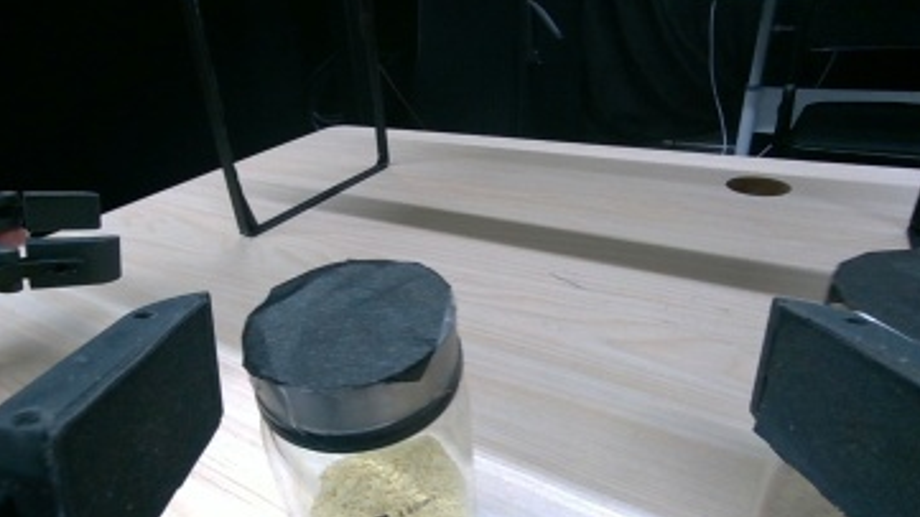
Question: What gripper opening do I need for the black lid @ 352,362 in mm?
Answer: ~49 mm

